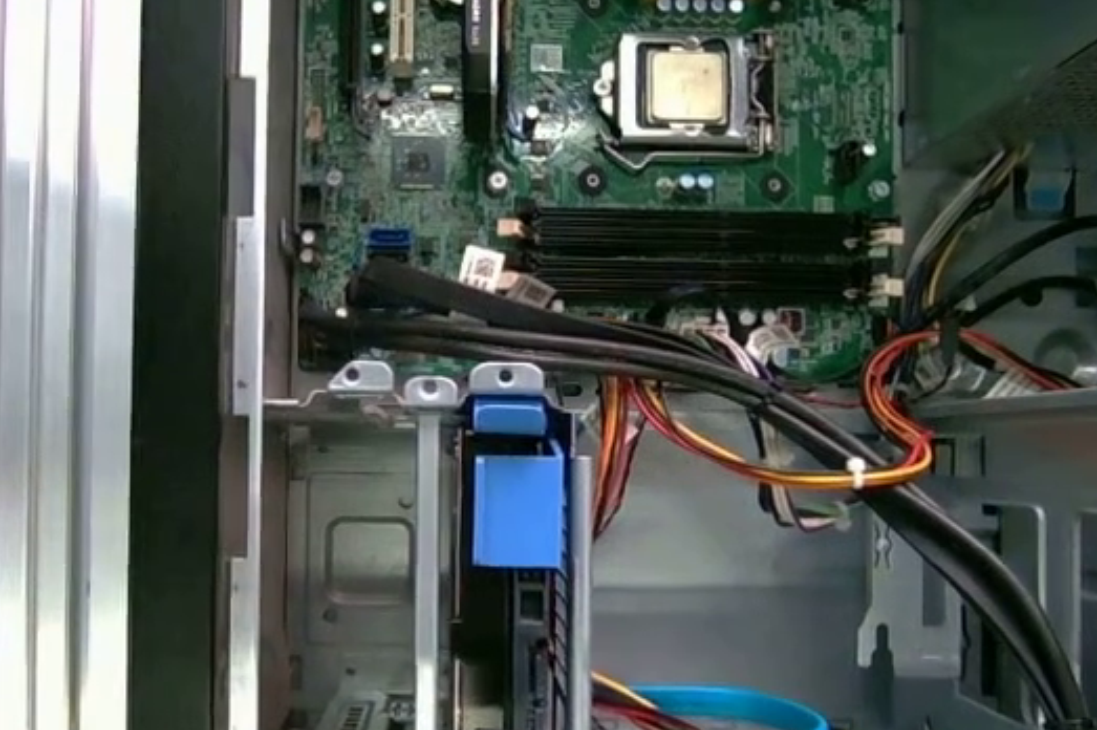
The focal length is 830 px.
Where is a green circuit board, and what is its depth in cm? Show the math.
Position in the image: (389, 156)
Edges: (303, 116), (894, 116)
Apparent span = 894 − 303 = 591 px
Physical span ≈ 24.4 cm
Distance from the camera = focal length × physical span ÷ apparent span = 830 × 24.4 ÷ 591 = 34.3 cm
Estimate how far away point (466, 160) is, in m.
0.338
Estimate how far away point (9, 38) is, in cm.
35.5
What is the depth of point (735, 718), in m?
0.230
